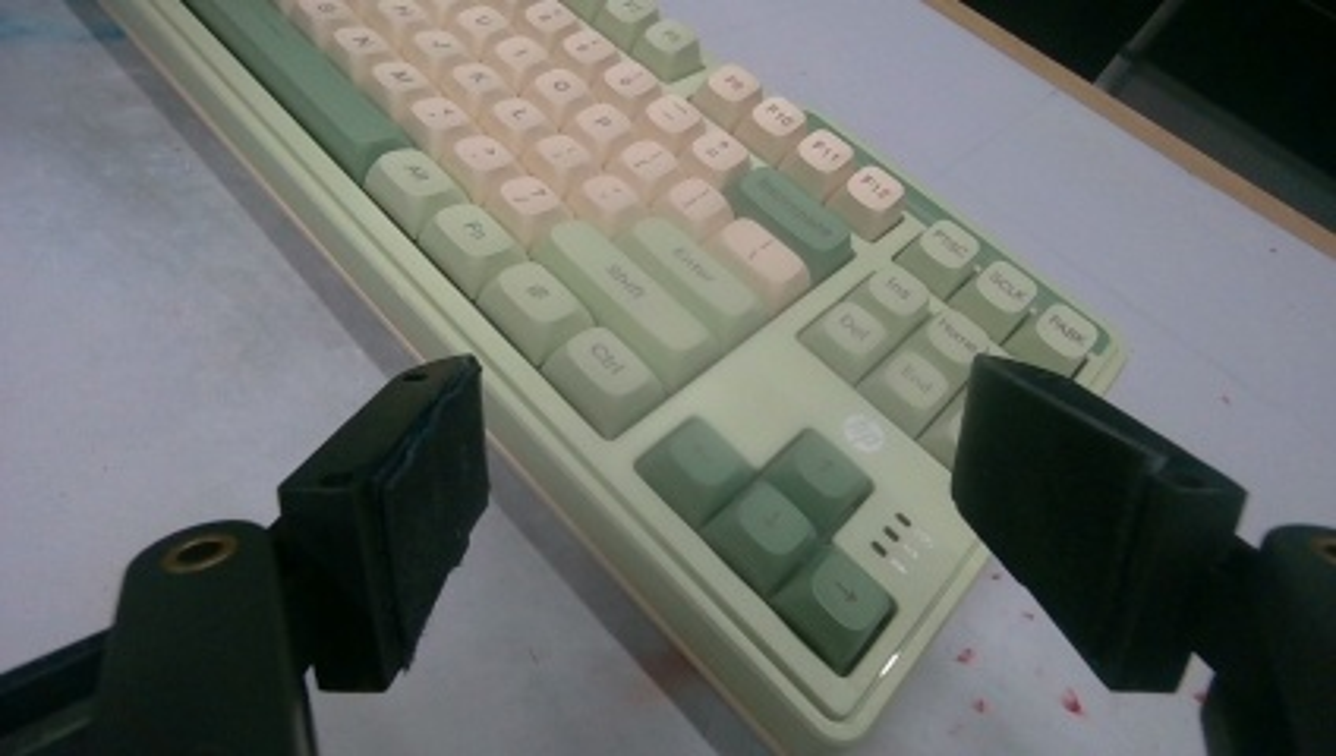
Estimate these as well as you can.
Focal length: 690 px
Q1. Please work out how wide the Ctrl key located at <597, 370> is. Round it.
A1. 0.02 m

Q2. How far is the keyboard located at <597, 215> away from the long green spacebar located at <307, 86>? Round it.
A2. 0.09 m

